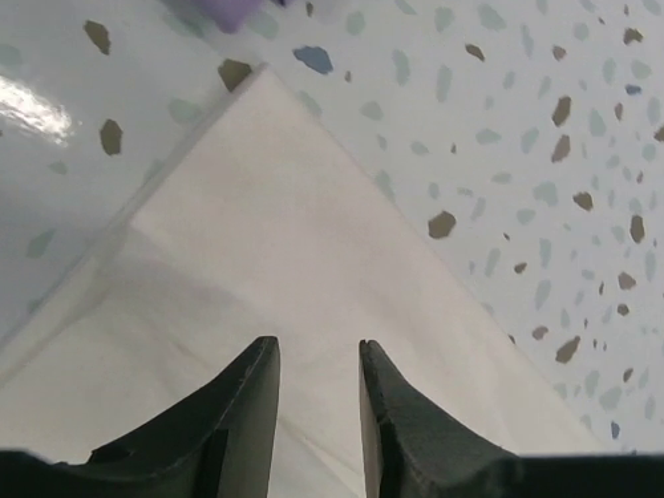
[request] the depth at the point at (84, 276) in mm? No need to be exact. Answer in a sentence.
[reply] It's 209 millimetres away.
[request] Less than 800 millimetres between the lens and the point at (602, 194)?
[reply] Yes.
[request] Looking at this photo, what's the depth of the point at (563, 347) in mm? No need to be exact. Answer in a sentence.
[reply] The depth is 339 millimetres.
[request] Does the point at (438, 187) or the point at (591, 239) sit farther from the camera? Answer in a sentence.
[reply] I think the point at (591, 239).
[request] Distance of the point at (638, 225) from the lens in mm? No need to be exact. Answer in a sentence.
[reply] It's about 361 millimetres away.
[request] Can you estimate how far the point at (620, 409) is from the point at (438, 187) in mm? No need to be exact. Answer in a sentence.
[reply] The distance is about 240 millimetres.
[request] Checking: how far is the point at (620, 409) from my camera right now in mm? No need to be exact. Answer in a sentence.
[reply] It's roughly 376 millimetres from the lens.
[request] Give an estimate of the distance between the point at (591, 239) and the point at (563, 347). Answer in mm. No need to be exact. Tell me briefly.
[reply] Best guess: 74 millimetres.
